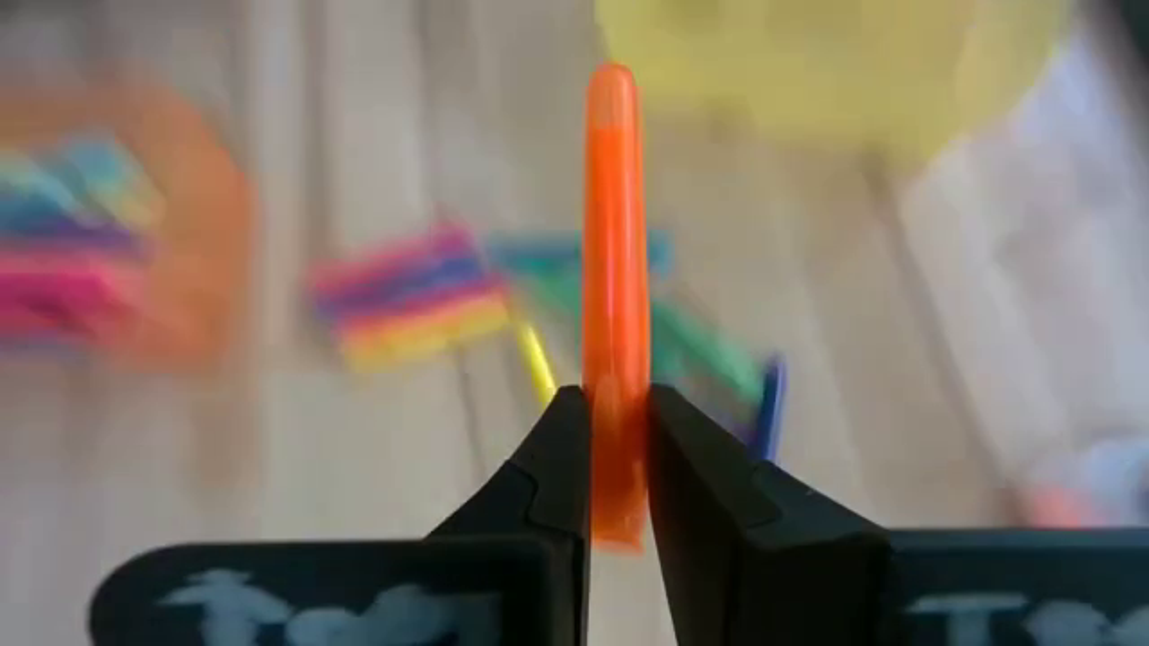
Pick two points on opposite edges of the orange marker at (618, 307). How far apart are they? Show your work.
True size ≈ 1.2 cm
Edge pixels: (582, 307), (649, 307)
Apparent size = 649 - 582 = 67 px
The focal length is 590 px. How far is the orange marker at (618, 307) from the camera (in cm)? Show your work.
Distance from the camera = focal length * true size / apparent size = 590 * 1.2 / 67 = 10.6 cm
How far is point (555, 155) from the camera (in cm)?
29.9
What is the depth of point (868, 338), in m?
0.258
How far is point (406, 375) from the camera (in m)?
0.274
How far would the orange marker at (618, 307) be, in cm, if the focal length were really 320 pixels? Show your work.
Distance from the camera = focal length * true size / apparent size = 320 * 1.2 / 67 = 5.7 cm
